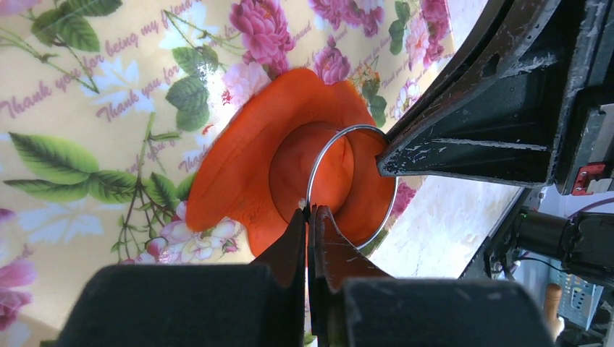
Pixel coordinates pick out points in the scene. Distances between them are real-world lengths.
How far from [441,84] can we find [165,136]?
0.123 meters

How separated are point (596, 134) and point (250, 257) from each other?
0.159m

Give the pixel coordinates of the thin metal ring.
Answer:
[347, 129]

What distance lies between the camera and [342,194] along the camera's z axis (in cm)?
20.2

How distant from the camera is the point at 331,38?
176 millimetres

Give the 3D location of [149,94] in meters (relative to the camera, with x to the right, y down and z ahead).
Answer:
(-0.065, -0.031, 0.123)

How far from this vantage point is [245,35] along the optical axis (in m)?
0.144

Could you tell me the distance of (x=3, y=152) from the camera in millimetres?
101

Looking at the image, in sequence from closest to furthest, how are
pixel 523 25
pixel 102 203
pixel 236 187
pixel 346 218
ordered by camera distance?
pixel 523 25
pixel 102 203
pixel 236 187
pixel 346 218

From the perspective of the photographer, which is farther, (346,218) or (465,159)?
(346,218)

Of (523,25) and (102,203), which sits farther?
(102,203)

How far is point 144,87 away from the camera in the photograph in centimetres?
12.2

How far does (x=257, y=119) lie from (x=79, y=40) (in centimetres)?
7.3

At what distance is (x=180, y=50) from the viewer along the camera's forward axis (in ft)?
0.418

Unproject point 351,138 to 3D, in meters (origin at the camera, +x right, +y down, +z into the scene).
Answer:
(0.024, -0.021, 0.189)

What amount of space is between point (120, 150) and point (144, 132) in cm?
1.1

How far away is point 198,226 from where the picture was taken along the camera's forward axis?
0.483 ft

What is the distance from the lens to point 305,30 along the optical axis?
16.4 centimetres
